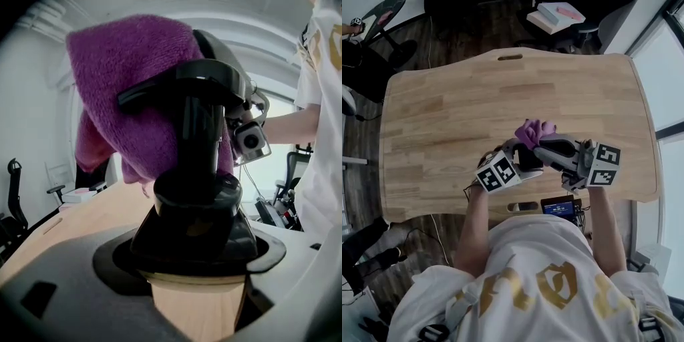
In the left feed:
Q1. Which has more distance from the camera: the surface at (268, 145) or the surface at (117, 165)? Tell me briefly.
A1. The surface at (117, 165) is farther.

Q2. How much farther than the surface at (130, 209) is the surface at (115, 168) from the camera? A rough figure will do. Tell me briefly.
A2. The gap is 36 inches.

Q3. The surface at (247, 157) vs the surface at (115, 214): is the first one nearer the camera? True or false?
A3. true

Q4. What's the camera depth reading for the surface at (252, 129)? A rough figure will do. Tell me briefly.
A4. The camera is 4 inches from the surface at (252, 129).

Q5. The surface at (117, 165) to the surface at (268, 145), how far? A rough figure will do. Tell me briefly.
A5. It's about 59 inches.

